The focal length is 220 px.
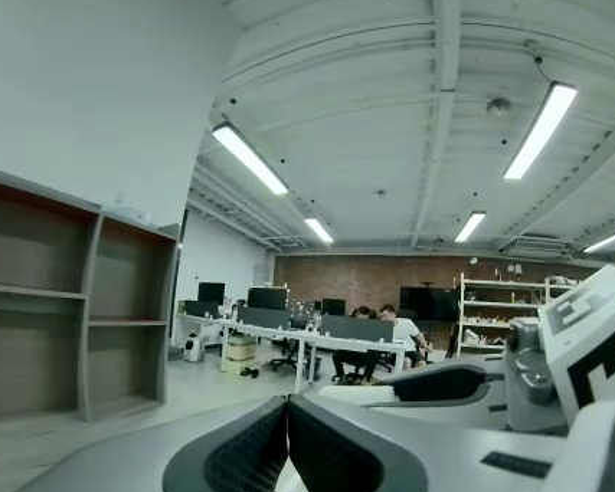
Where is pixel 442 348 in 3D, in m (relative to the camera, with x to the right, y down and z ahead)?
(3.011, 2.099, 4.046)

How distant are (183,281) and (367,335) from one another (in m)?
3.161

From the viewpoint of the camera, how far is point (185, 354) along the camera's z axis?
283.2 centimetres

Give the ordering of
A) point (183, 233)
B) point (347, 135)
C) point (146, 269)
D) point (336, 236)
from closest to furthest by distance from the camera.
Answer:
point (146, 269) < point (347, 135) < point (183, 233) < point (336, 236)

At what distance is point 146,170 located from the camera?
0.651 meters

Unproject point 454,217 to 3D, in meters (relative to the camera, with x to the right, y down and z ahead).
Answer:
(2.728, -0.603, 3.789)

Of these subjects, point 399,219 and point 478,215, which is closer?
point 478,215

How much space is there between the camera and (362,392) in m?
0.146

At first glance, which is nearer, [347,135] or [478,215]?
[347,135]

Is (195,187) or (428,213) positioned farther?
(428,213)

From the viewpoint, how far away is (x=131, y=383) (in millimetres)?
496

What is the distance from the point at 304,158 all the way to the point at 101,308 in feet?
8.755

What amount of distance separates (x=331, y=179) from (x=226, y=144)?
65.66 inches

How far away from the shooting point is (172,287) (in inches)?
24.08

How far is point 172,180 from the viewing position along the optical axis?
2.493 ft

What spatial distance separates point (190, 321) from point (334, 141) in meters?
3.388

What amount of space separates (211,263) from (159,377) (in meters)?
3.858

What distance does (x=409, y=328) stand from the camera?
8.600ft

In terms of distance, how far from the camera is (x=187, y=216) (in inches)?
145.13

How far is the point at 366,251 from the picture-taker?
512.7cm

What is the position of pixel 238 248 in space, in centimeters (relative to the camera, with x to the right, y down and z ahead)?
(-158.1, 2.1, 487.5)

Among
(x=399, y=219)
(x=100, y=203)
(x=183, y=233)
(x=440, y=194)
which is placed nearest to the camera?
(x=100, y=203)

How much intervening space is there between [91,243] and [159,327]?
0.335 meters
